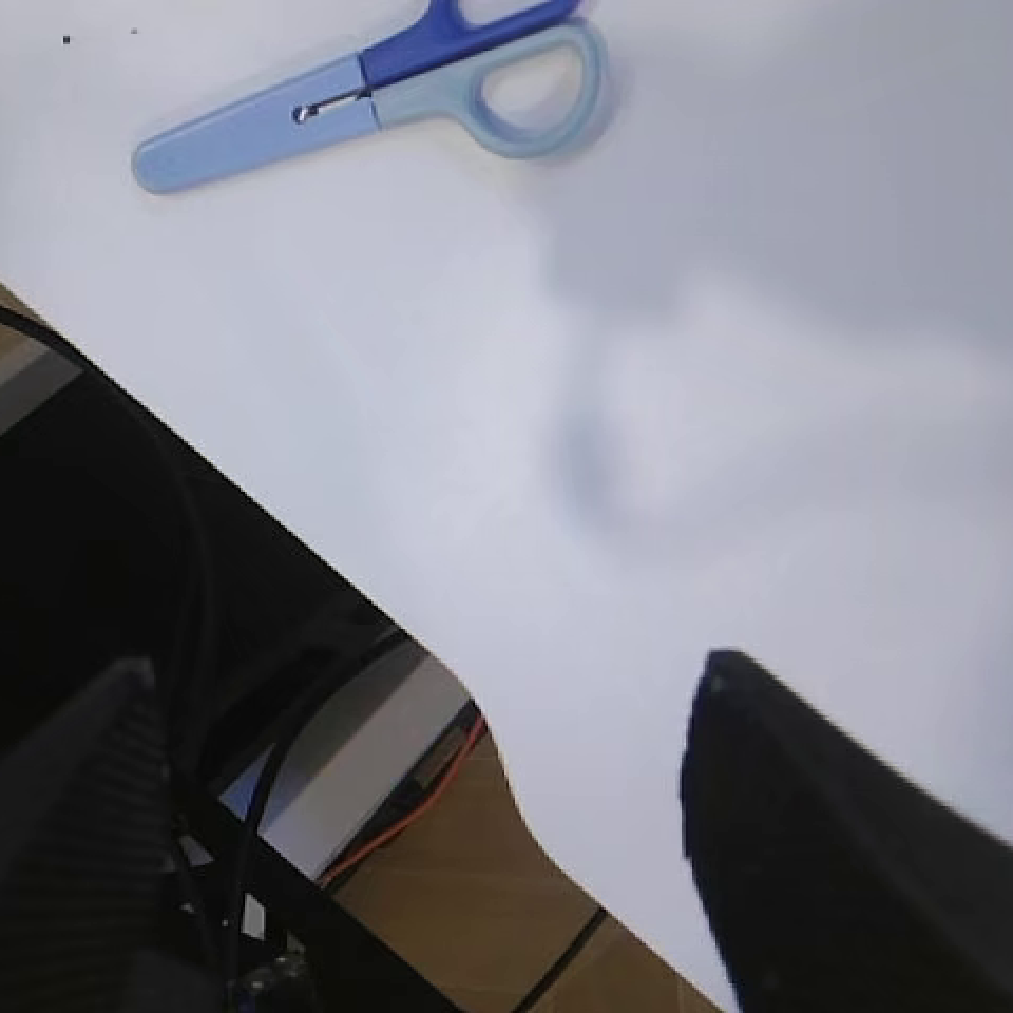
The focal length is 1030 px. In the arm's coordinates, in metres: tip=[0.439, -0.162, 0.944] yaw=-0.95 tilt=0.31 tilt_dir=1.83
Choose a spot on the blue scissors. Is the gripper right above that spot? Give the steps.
Blue scissors: at (385, 96)
Going straight down, the gripper lands at: (578, 386)
Gap right in the image ≈ -0.050 m
Gap up in the image ≈ 0.068 m
Image right, in the arm's axes = (cos(yaw), sin(yaw)) = (cos(-0.95), sin(-0.95)) = (0.582, -0.813)
Image up, in the arm's axes = (-sin(yaw), cos(yaw)) = (0.813, 0.582)
Move = gap right · image right + gap up · image up = -0.050 · (0.582, -0.813) + 0.068 · (0.813, 0.582) = (0.026, 0.080) m
Goal = tip + move = (0.439, -0.162) + (0.026, 0.080) = (0.465, -0.082) m
Length of the move = √(0.026² + 0.080²) = 0.084 m
Lined up (within 0.02 m)? 0.084 ≥ 0.02, so no
